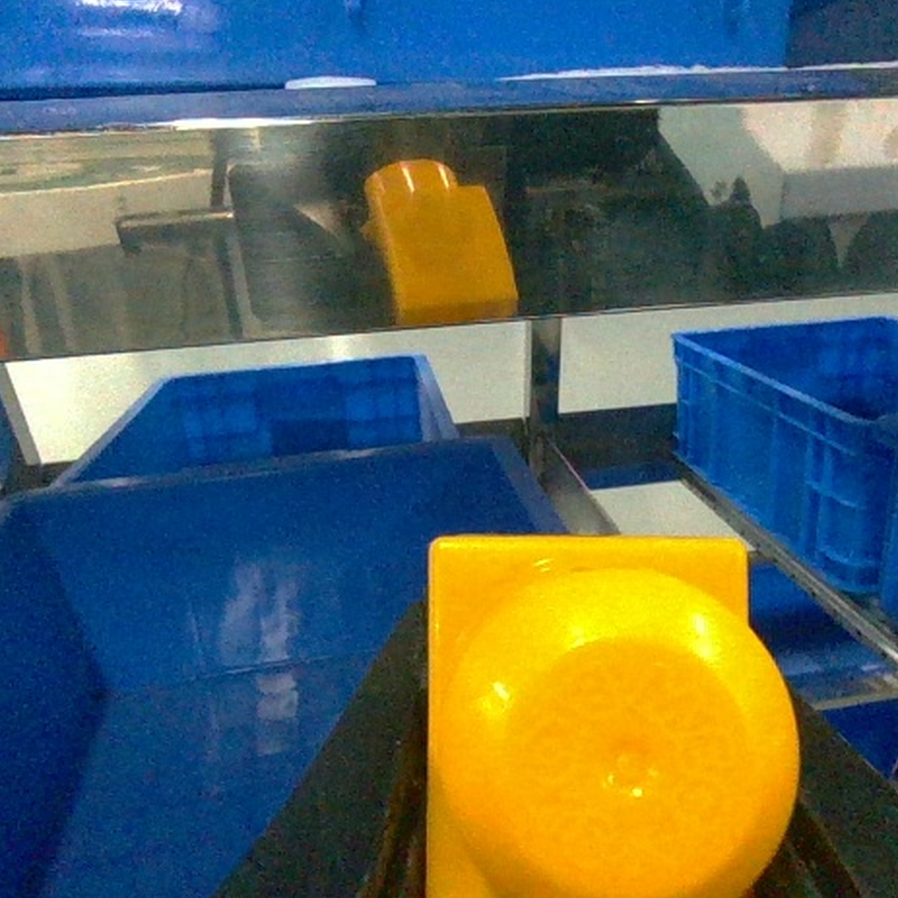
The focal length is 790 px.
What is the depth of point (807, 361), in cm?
105.4
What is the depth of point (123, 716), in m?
0.568
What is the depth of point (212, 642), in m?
0.595
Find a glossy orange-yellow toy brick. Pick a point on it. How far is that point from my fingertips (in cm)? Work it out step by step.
Where the fingertips would meet: at (552, 635), depth ~ 10.0 cm
Glossy orange-yellow toy brick: at (594, 720), depth ~ 6.2 cm
Ahead = object depth - fingertip depth = 6.2 - 10.0 = -3.8 cm
Right of the fingertips ~ 0.0 cm
Down from the fingertips ~ -0.2 cm
Total distance = sqrt(ahead**2 + right**2 + down**2) = sqrt((-3.8)**2 + 0.0**2 + (-0.2)**2) = 3.8 cm
